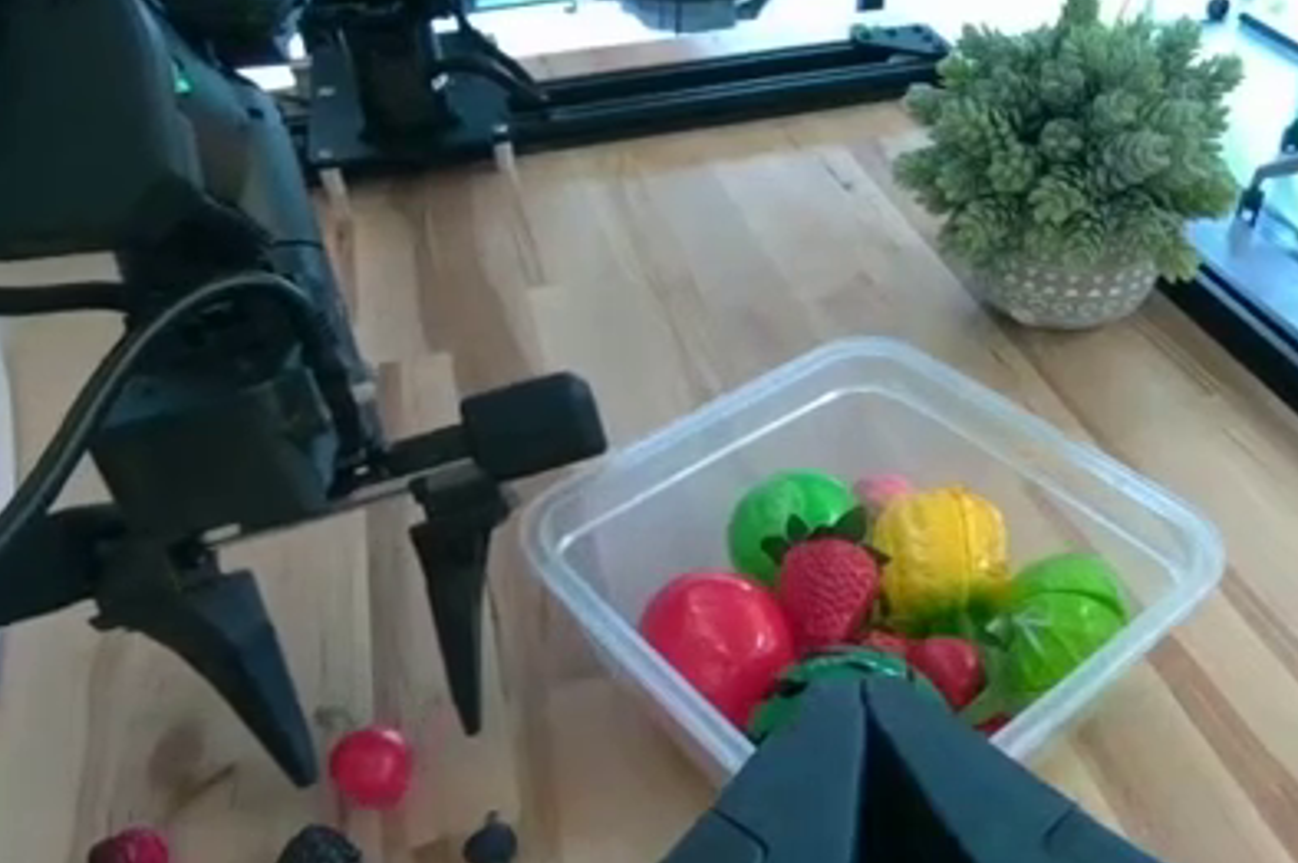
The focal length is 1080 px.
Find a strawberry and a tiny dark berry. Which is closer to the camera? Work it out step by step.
Strawberry: at (831, 568), depth ≈ 35.4 cm
Tiny dark berry: at (321, 858), depth ≈ 31.7 cm
Depths: 31.7 < 35.4
Closer to the camera: tiny dark berry
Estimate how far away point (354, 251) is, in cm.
61.3
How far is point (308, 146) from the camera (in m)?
0.674
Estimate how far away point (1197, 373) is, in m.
0.509
